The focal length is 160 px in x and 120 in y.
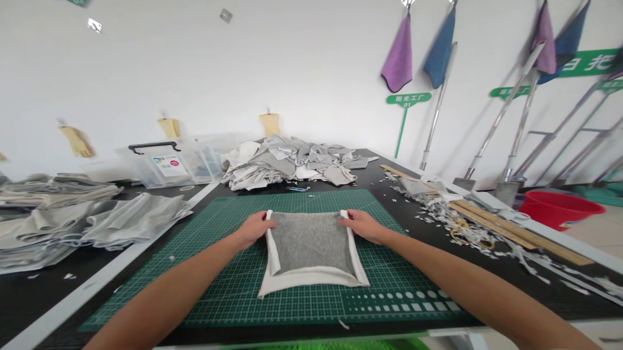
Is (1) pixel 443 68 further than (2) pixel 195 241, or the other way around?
(1) pixel 443 68

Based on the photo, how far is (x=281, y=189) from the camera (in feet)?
2.505

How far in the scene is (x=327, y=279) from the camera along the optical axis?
0.986 ft

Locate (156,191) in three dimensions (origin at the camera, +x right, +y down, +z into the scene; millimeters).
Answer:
(-851, 121, 850)

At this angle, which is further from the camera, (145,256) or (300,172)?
(300,172)

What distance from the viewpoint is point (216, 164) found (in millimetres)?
869

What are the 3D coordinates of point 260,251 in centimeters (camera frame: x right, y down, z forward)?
(-12.2, 24.0, 38.1)

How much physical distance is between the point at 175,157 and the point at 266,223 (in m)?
0.706

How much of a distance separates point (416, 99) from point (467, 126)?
54.3cm

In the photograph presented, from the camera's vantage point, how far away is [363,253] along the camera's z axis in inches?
14.30

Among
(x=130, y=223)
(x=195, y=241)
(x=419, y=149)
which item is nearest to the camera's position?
(x=195, y=241)

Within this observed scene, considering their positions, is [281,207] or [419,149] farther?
[419,149]

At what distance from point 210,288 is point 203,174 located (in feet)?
2.743

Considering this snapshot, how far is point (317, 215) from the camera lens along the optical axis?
425mm

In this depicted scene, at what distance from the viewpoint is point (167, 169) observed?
0.772 meters

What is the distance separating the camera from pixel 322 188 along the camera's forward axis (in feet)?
2.279

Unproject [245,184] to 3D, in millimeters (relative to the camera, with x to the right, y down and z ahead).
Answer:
(-290, 54, 700)

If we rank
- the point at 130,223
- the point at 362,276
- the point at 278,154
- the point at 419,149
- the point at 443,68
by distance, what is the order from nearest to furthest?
the point at 362,276 → the point at 130,223 → the point at 278,154 → the point at 443,68 → the point at 419,149

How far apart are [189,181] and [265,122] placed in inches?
28.79

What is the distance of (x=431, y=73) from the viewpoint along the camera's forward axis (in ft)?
3.470

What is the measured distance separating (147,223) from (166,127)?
119.2 centimetres

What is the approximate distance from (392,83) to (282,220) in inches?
52.53

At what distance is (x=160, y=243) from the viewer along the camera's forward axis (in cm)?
42.7
